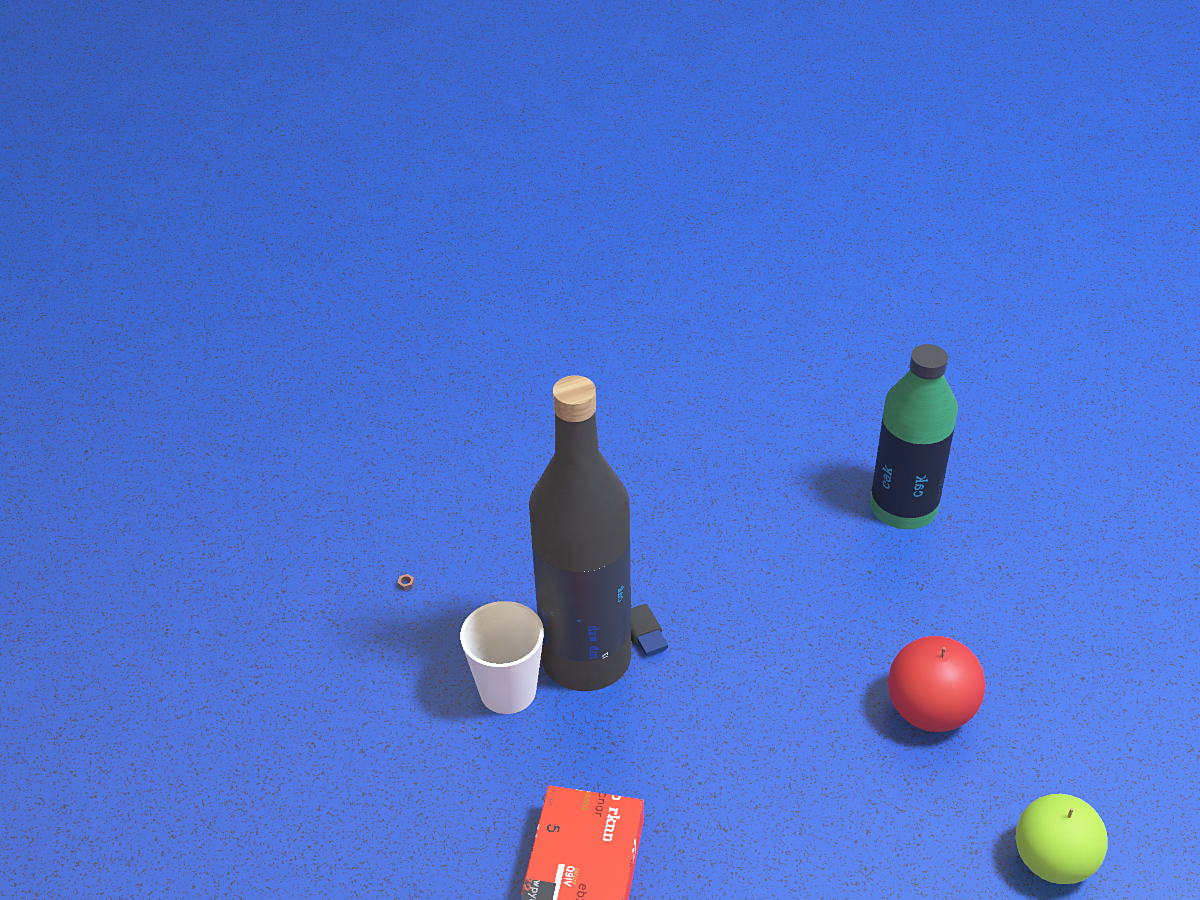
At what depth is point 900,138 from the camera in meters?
1.83

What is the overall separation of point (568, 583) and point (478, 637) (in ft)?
0.38

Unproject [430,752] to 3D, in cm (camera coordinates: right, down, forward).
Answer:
(-13.5, 24.1, 122.7)

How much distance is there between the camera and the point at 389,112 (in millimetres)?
1889

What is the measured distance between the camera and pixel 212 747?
1235 millimetres

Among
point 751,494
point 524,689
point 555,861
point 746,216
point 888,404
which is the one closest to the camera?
point 555,861

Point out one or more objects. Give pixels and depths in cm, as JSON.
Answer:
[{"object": "bottle", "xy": [914, 442], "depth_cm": 131.0}]

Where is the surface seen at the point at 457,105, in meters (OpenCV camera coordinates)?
(-0.175, -0.423, 1.897)

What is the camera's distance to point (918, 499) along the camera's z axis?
1358 mm

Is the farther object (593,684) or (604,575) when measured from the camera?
(593,684)

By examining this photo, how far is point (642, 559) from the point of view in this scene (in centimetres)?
136.7

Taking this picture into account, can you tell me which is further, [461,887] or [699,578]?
[699,578]

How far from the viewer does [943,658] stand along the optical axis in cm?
119.6

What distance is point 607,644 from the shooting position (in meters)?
1.23

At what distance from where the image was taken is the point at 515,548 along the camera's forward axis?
1379 mm

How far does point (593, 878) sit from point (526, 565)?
332 mm

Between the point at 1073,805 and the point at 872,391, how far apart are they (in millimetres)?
515

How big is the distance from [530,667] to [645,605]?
14.4cm
